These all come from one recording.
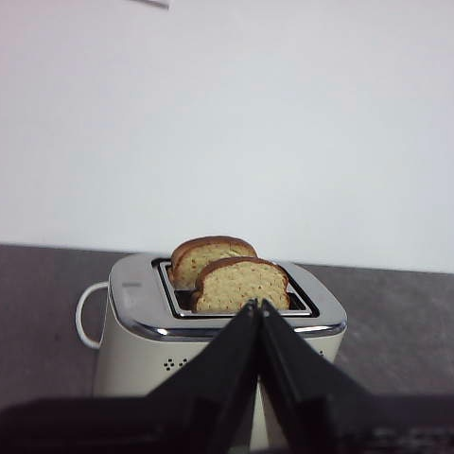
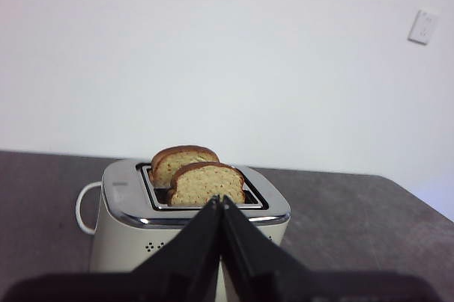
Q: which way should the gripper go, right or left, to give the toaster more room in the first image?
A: Right.
